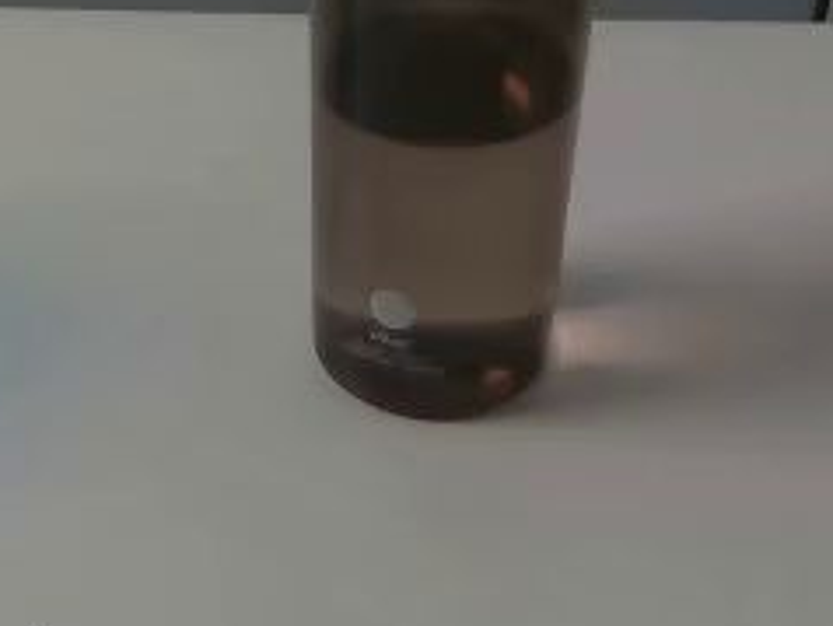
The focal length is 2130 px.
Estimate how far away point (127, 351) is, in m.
0.57
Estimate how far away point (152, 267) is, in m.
0.59
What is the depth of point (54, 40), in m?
0.66
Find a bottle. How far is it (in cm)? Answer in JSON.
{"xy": [456, 145], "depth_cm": 47.8}
